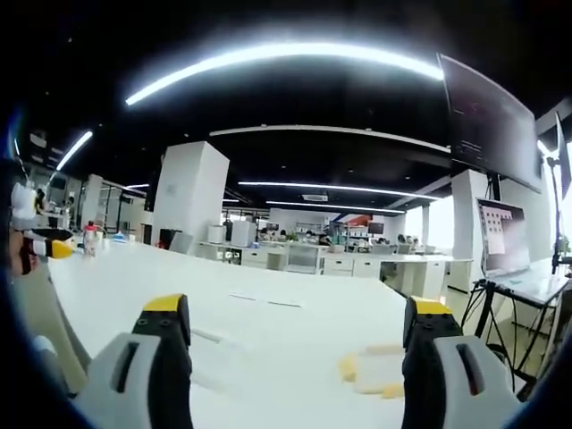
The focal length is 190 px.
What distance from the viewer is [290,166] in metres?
4.437

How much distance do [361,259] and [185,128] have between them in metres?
3.769

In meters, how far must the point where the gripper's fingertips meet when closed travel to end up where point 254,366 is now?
0.264

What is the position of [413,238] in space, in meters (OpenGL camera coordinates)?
(3.634, -0.618, -5.055)

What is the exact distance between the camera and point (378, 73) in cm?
158.4

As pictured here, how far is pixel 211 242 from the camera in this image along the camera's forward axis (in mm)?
2831

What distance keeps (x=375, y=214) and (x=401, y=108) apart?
377.2 cm

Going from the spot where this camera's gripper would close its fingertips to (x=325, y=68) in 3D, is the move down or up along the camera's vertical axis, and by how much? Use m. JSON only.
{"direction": "up", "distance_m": 1.809}

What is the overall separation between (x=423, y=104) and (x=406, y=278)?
2.923m

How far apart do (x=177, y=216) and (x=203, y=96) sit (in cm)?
206.9

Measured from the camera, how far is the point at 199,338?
1.023 ft

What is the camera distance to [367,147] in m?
3.255

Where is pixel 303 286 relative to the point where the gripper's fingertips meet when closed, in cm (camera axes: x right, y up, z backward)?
(2.3, -28.6, -77.4)

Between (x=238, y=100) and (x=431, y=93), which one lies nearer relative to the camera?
(x=431, y=93)

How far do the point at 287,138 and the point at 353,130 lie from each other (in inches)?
49.28

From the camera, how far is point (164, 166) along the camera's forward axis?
3.079 metres

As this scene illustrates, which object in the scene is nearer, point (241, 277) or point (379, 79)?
point (241, 277)

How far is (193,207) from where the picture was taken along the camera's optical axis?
289.4 cm

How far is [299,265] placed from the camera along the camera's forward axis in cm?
242.6

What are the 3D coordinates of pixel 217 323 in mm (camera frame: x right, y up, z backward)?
(-203, -272, -399)

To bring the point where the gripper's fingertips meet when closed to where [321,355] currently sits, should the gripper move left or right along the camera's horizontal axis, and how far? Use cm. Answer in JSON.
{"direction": "right", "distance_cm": 4.0}

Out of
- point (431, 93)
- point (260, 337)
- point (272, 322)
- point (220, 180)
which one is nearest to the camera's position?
point (260, 337)

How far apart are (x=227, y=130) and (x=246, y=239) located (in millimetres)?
1970

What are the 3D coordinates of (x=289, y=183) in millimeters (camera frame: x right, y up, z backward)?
(-209, 963, -5175)

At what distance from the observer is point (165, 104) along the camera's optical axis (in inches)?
80.81

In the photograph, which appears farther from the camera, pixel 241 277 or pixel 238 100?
pixel 238 100

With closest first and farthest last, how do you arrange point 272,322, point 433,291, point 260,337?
point 260,337, point 272,322, point 433,291
